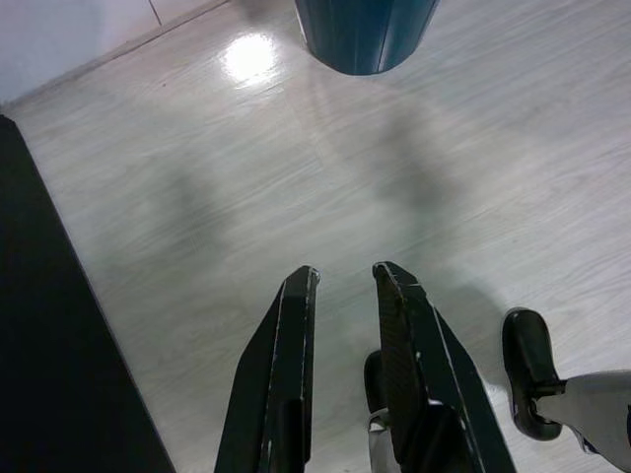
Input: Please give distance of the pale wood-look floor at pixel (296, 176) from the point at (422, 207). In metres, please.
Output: 0.223 metres
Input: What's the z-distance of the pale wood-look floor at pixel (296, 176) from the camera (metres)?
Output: 0.702 metres
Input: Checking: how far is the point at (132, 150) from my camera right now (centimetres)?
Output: 73.5 centimetres
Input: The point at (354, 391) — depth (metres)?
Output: 0.654 metres
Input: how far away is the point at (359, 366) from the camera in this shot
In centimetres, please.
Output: 66.0 centimetres
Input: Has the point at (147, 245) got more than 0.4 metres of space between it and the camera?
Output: Yes
